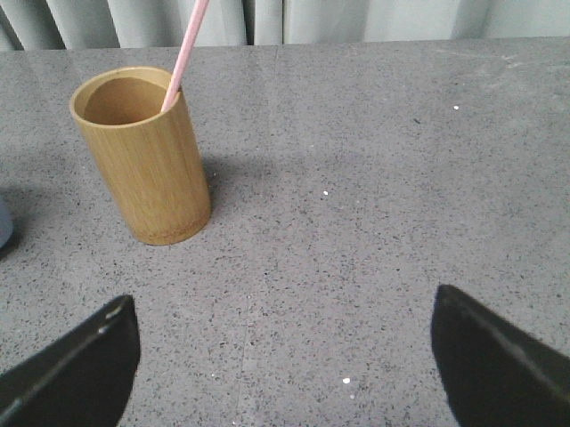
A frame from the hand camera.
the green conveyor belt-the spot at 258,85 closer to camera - Can't see any green conveyor belt.
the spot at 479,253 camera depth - 364 millimeters.
